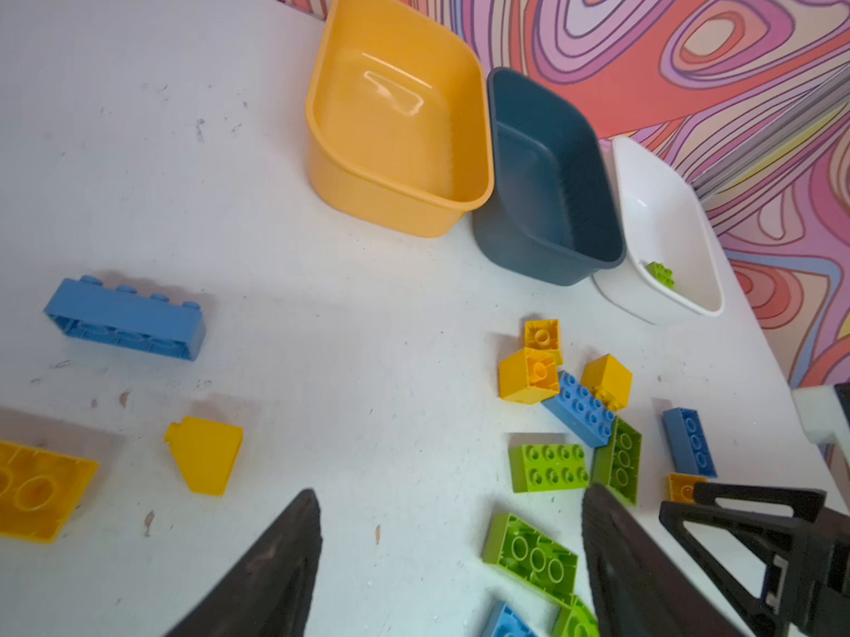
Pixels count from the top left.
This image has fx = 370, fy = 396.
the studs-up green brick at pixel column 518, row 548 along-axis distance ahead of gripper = 9.6 cm.
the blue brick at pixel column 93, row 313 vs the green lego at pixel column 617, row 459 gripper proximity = The blue brick.
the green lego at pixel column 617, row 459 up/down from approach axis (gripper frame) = Down: 17.6 cm.
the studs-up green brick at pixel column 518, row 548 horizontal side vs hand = Right.
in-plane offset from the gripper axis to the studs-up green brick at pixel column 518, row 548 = Right: 5.2 cm, then down: 17.1 cm.
